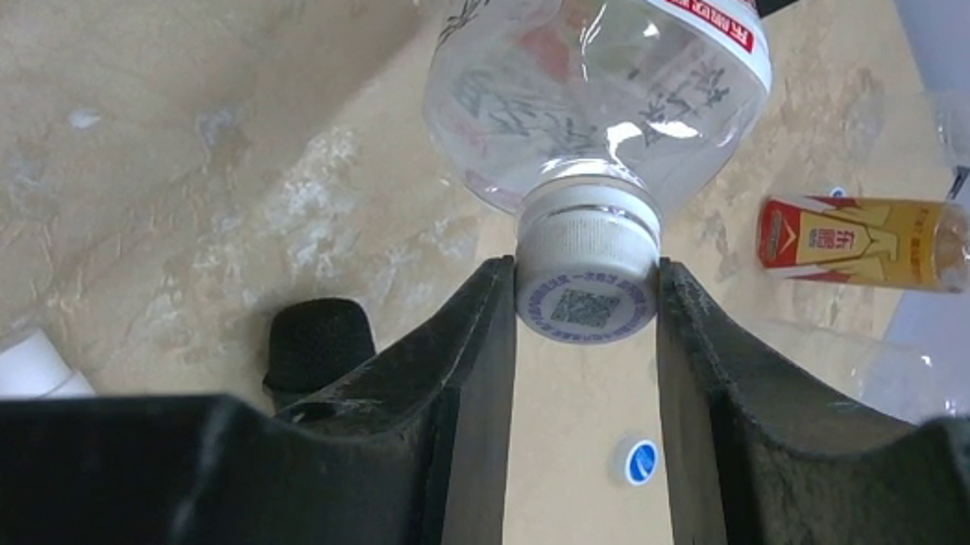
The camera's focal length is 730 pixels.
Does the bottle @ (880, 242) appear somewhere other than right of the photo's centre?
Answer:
No
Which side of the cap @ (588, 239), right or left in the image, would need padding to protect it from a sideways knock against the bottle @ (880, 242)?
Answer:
Right
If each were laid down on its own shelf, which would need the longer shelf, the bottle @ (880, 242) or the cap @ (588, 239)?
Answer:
The bottle
